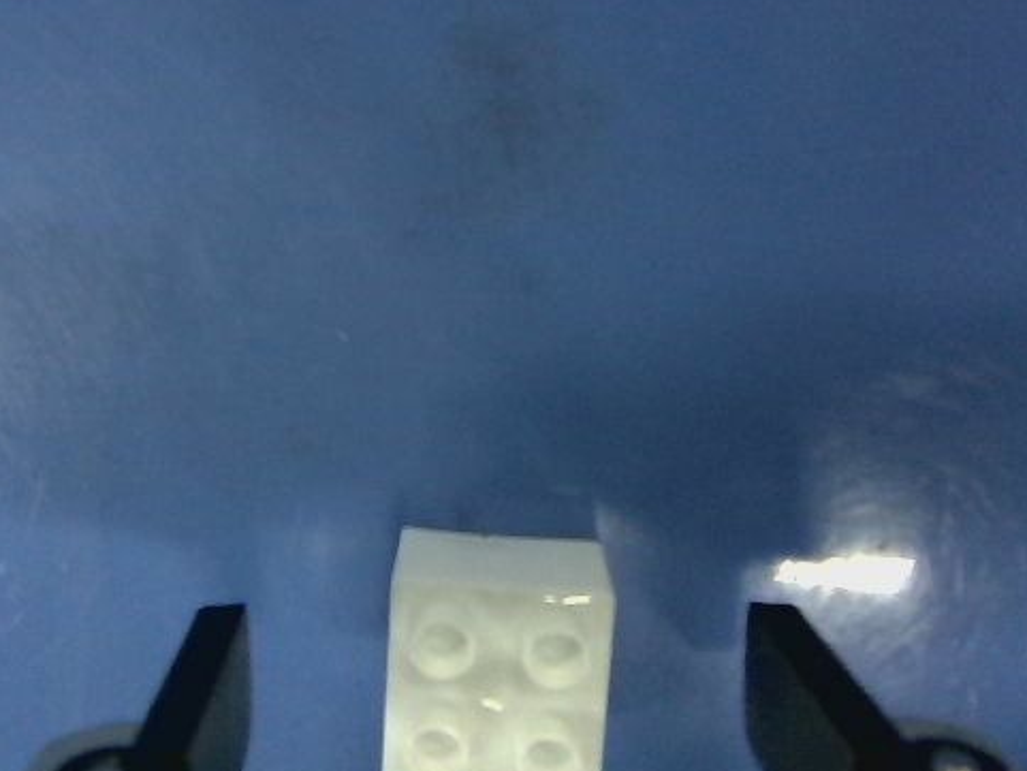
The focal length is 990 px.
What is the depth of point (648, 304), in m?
0.156
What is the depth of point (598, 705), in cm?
14.5
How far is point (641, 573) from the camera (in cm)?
16.2
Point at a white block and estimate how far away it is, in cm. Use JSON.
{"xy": [502, 620], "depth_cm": 14.4}
